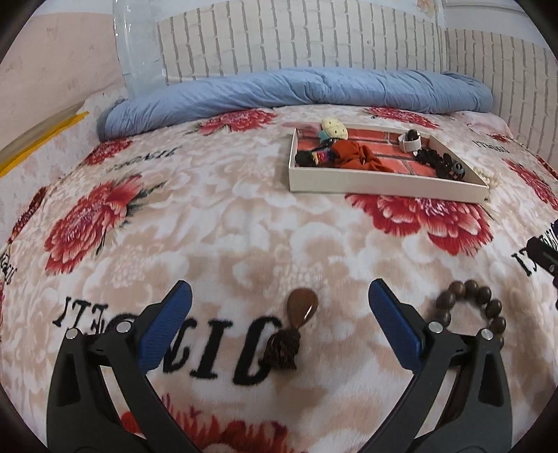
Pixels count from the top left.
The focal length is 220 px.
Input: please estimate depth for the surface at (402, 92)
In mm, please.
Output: The camera is 664 millimeters from the surface at (402, 92).
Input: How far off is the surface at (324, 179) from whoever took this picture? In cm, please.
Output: 26.0 centimeters or so.
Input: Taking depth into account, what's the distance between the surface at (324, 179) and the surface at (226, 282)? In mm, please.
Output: Around 166 millimeters.
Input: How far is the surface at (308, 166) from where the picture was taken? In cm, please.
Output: Maybe 31.6 centimeters.
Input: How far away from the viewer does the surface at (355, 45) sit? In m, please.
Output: It's roughly 0.857 meters from the lens.
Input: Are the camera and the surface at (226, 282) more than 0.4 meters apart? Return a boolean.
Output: False
